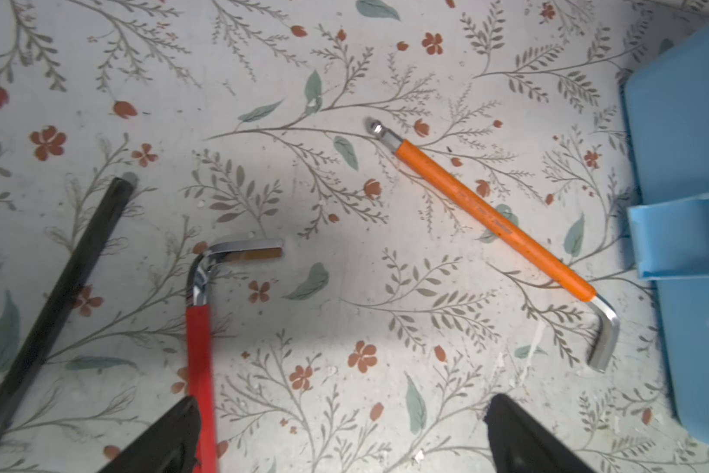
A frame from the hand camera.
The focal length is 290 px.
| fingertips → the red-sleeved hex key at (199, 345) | 0.088 metres |
